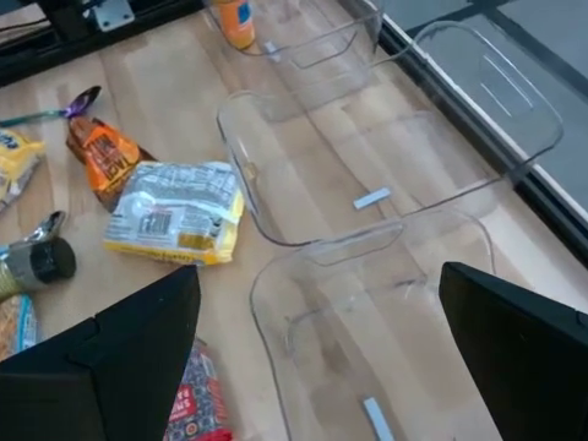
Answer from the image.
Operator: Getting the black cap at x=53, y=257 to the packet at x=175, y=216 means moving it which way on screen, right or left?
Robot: right
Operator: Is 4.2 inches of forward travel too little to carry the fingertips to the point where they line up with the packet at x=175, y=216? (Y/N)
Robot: Y
